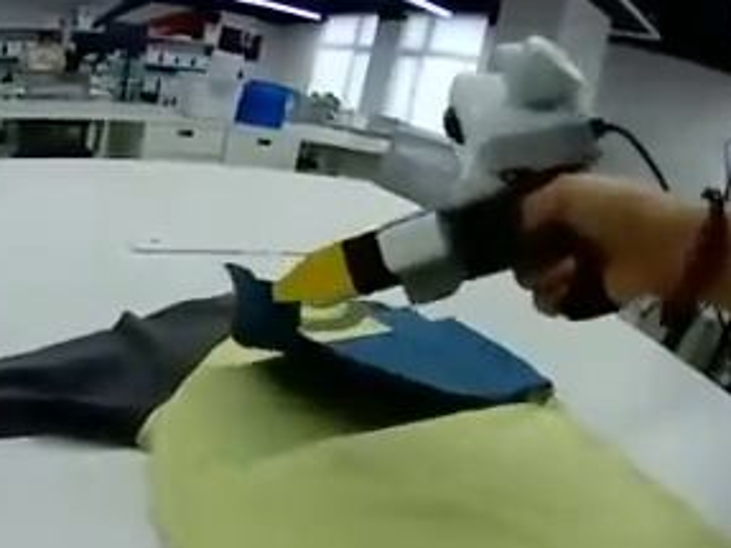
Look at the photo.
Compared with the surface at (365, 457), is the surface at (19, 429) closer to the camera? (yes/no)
Yes.

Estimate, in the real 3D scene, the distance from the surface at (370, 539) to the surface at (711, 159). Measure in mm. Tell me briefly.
Around 4932 mm.

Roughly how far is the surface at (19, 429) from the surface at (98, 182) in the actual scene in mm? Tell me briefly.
696 mm or so.

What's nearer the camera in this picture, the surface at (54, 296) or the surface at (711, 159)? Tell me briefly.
Should be the surface at (54, 296).

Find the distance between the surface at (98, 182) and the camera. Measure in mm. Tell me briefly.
It's 838 mm away.

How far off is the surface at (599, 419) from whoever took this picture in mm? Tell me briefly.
Estimated at 462 mm.

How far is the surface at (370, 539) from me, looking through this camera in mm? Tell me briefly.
Looks like 245 mm.

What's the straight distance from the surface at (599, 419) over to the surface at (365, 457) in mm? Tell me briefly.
Estimated: 272 mm.

